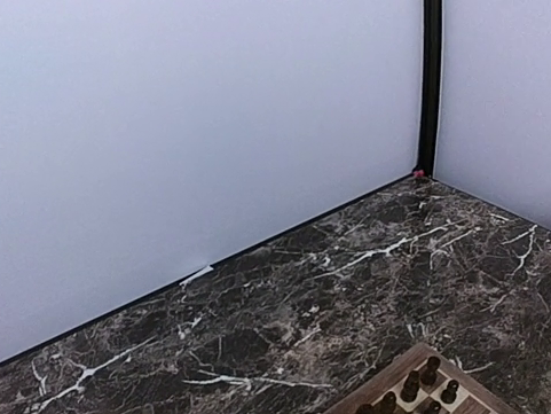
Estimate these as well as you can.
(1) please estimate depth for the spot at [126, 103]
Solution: 0.475 metres
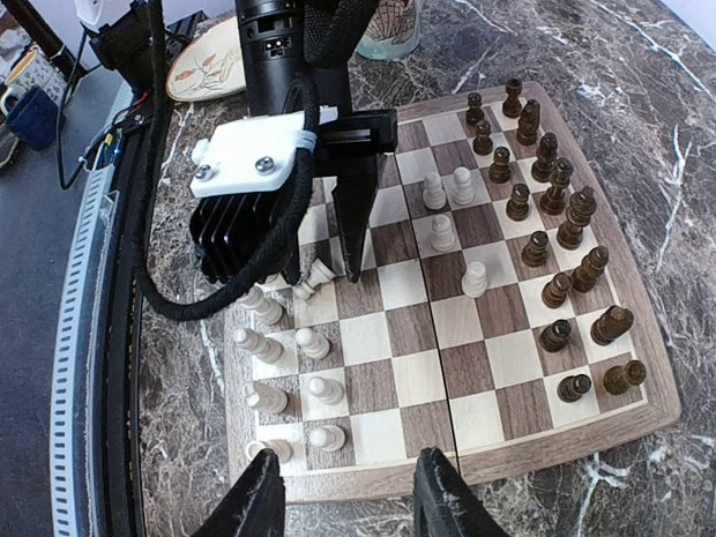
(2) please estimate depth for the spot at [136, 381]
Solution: 0.293 metres
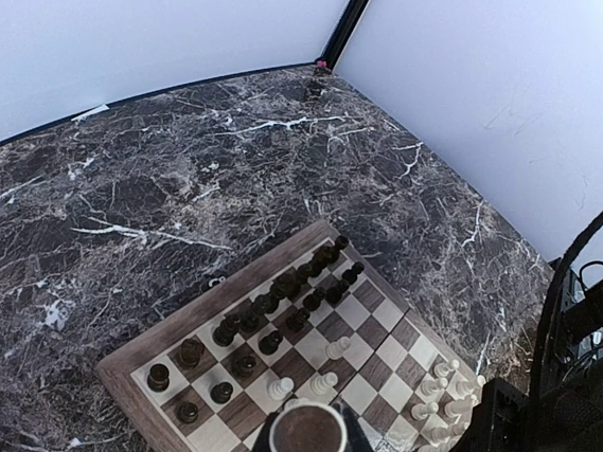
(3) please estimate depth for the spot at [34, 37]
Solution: 0.306 metres
